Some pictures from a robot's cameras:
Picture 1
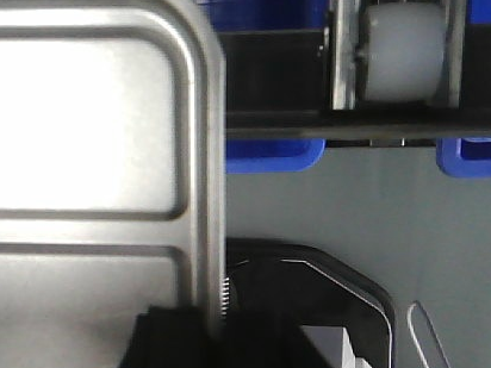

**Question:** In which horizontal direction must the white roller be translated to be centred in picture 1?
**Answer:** Left.

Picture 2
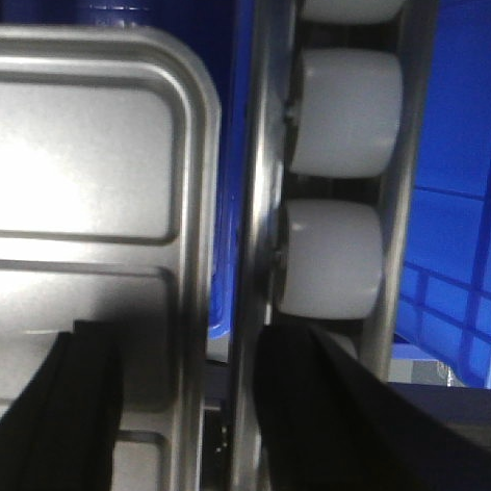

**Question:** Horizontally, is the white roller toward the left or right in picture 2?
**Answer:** Right.

